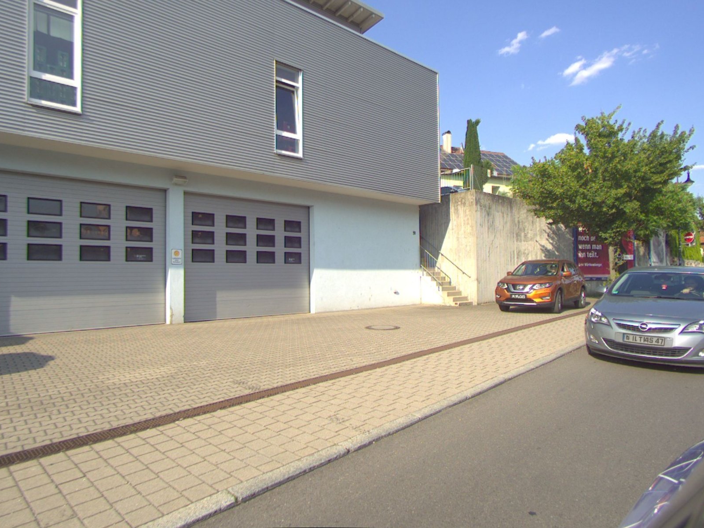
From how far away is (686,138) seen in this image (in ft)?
49.0

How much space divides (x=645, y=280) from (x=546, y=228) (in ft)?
41.8

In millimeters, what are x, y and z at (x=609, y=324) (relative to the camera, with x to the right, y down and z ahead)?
(3793, 853, 6761)

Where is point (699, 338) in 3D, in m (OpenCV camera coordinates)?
(4.57, 0.94, 6.11)

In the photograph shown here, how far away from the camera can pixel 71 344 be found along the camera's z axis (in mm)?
7853

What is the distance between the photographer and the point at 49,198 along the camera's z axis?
957cm

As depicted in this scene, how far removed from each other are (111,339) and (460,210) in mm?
13861

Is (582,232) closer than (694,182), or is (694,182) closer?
(582,232)

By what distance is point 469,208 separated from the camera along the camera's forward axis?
703 inches

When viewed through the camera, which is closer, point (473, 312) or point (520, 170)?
point (473, 312)

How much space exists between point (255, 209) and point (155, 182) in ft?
10.4

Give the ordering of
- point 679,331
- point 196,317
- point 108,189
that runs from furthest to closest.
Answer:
1. point 196,317
2. point 108,189
3. point 679,331

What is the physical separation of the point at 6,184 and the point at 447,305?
13907mm

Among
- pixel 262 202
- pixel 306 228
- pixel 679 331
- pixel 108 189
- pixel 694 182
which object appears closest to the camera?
pixel 679 331

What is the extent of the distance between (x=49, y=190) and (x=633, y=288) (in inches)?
490

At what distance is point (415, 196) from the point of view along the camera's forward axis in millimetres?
16580

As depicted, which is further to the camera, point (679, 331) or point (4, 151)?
point (4, 151)

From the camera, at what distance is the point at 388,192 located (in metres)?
15.5

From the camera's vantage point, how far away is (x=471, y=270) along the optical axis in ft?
58.3

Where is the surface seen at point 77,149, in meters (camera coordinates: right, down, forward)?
(-6.20, -2.49, 9.45)

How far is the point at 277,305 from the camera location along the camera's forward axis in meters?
13.8

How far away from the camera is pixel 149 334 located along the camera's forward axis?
918cm

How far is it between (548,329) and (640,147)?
9297 millimetres
